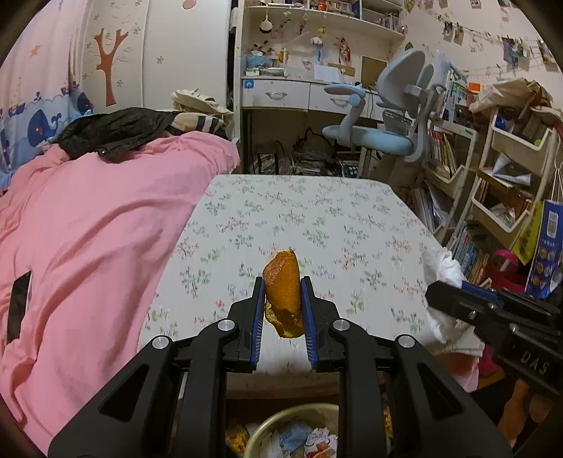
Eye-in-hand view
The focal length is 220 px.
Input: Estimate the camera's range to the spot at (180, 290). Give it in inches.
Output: Looks like 9.9 in.
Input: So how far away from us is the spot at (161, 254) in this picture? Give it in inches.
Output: I'd estimate 11.7 in.
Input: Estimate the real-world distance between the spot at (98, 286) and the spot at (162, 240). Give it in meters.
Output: Roughly 0.145 m.
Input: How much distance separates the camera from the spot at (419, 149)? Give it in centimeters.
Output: 70.1 cm from the camera.
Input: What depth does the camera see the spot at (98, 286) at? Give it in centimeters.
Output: Looks like 18.7 cm.
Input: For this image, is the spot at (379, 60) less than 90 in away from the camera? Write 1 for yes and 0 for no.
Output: 1
